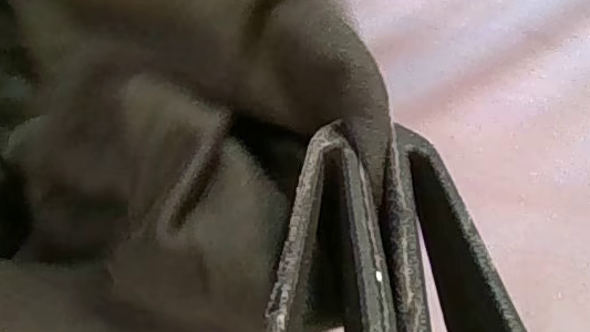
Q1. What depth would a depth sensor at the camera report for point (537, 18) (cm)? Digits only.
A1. 34.1

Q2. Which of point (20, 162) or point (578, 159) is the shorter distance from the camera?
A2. point (20, 162)

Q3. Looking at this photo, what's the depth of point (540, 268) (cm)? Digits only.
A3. 33.0

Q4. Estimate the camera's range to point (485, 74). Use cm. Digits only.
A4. 33.5

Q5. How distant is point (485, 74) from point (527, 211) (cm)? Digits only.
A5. 6.7

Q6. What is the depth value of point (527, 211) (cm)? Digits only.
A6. 33.2

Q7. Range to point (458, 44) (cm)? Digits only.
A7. 33.3

